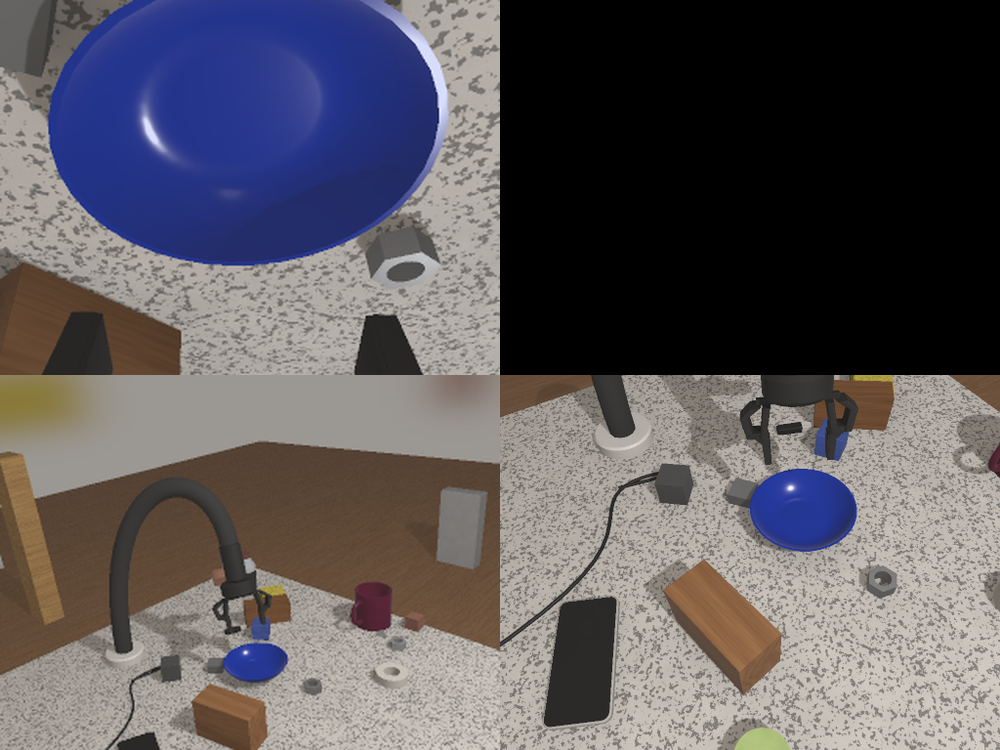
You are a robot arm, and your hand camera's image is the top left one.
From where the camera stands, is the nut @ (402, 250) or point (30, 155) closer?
point (30, 155)
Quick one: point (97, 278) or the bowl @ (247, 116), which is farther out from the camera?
point (97, 278)
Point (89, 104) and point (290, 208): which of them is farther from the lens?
point (290, 208)
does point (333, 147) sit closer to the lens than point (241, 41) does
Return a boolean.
False
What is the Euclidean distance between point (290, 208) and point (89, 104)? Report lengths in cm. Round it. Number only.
10
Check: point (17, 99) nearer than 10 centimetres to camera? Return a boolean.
False
